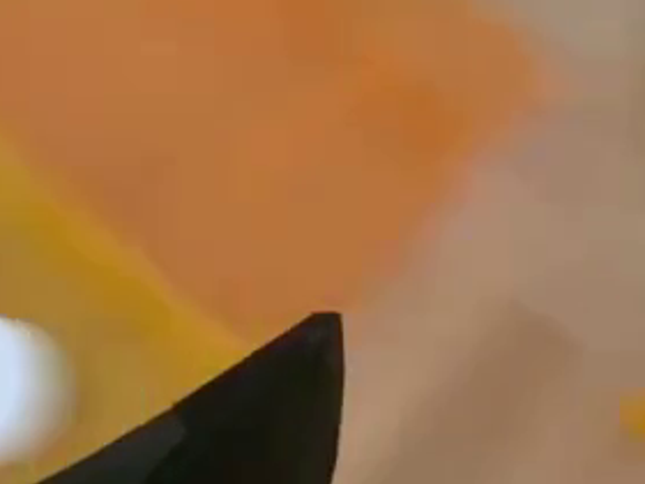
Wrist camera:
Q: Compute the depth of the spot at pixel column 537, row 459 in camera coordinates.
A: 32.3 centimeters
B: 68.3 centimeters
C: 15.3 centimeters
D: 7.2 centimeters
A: A
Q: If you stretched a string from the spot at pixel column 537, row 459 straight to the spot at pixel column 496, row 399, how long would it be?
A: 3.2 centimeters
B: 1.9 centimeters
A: A
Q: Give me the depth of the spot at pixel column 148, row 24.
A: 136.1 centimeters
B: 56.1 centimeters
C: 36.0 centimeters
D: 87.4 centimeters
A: C
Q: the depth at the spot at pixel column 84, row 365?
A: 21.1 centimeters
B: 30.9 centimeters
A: B
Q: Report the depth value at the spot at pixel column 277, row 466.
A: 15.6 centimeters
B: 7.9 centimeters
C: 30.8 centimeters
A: B
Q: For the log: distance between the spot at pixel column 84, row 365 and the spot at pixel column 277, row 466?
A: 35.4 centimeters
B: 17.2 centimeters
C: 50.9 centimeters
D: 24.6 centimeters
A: D
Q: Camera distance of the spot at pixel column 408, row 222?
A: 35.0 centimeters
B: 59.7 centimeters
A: A
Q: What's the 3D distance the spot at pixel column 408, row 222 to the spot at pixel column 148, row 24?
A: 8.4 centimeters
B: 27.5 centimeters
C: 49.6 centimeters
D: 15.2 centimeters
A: D
